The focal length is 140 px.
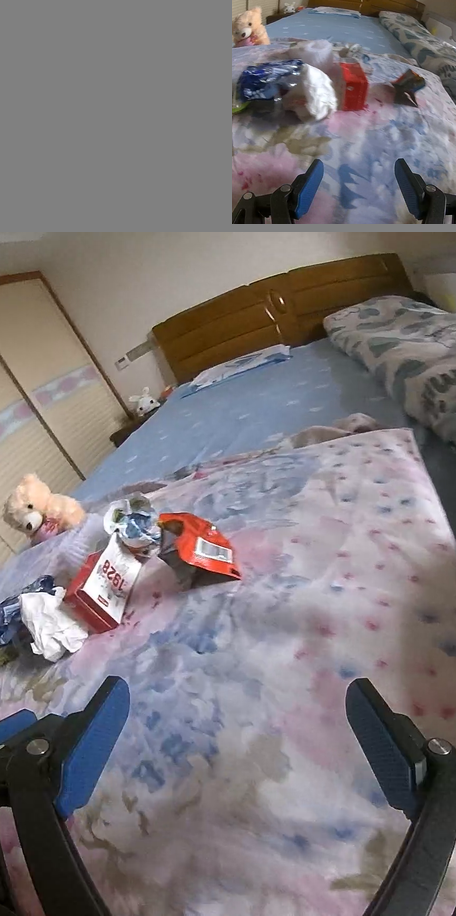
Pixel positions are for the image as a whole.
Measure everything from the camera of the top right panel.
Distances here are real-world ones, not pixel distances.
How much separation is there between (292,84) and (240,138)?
0.100 meters

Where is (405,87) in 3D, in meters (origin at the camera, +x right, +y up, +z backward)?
(0.099, 0.042, -0.210)

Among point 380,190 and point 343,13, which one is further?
point 343,13

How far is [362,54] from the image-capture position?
24.6 centimetres

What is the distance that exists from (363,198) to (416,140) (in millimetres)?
116

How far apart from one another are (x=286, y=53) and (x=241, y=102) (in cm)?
23.5

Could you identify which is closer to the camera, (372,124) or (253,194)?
(253,194)

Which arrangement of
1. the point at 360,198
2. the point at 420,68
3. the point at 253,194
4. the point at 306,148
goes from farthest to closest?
the point at 420,68
the point at 306,148
the point at 360,198
the point at 253,194

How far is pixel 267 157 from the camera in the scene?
135mm

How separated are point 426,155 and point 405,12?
235.4 centimetres

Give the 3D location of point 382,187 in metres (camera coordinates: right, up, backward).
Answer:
(0.039, -0.079, -0.128)

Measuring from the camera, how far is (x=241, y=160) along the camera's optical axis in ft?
0.409

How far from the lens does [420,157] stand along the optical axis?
6.28 inches

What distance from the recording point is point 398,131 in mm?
188

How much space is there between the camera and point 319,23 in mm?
988

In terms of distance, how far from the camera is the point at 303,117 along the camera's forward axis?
6.77 inches

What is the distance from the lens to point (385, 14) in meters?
1.556
